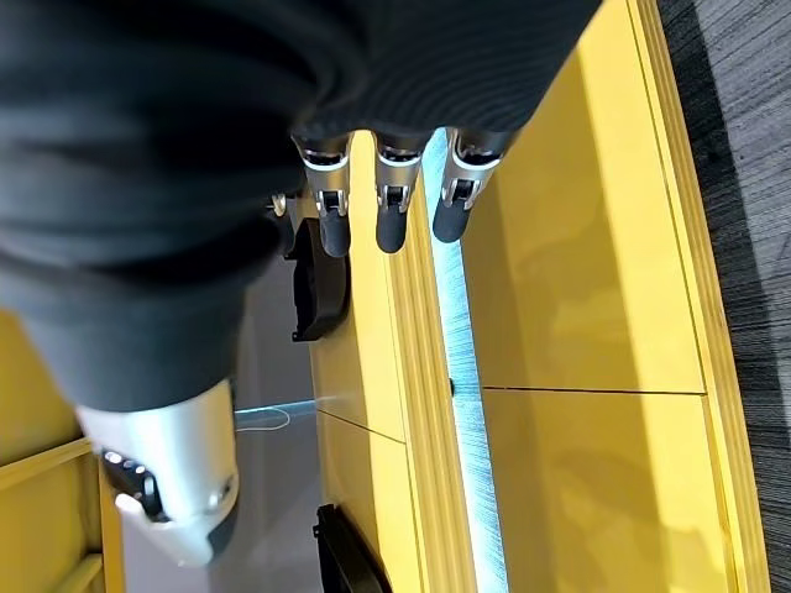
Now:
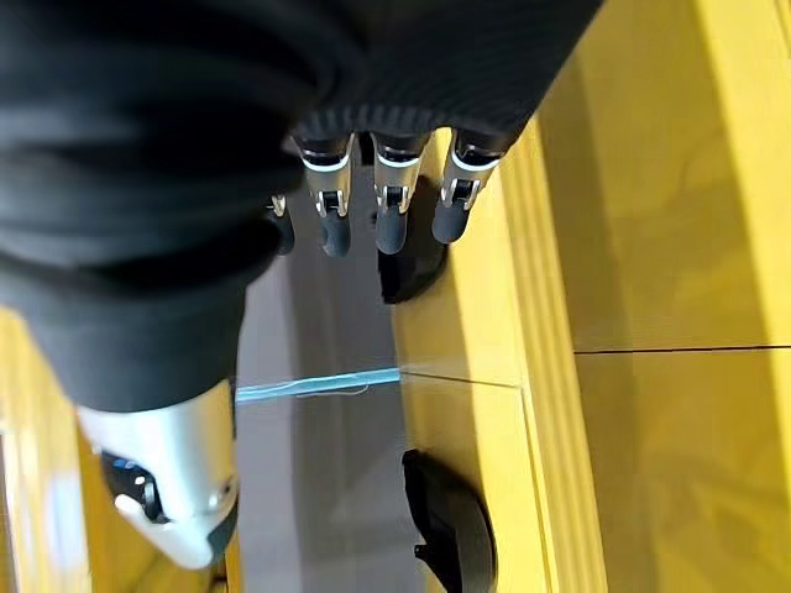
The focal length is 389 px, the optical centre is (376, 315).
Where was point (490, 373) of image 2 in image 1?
[382, 424]
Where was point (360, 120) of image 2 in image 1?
on the gripper
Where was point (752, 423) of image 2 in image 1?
[630, 458]
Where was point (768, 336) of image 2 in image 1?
[638, 380]
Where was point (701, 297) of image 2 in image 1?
[585, 340]
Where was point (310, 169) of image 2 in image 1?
on the gripper
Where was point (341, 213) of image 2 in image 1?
on the gripper
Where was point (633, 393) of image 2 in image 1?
[534, 427]
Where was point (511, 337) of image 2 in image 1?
[396, 394]
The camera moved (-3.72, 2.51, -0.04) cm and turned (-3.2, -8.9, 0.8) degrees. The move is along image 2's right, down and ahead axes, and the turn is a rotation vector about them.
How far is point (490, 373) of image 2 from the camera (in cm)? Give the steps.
Match in image 1: (382, 424)
Lens distortion: small
Without the rotation = (382, 424) rotated by (3.2, 8.9, -0.8) degrees = (444, 402)
Disparity in x = 444 − 490 = -46 px
Pixels from centre = 444 − 376 = 68 px
Depth = (focal length × move right − pixels from centre × move ahead) ÷ disparity = (389 × (-3.72) − 68 × (-0.04)) ÷ (-46) = (-1447.08 − (-2.72)) ÷ (-46) = -1444.36 ÷ (-46) = 31.4 cm
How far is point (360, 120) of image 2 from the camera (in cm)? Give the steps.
Match in image 1: it moves with the camera, so can't triangulate
Depth by eye ≈ 7.4 cm
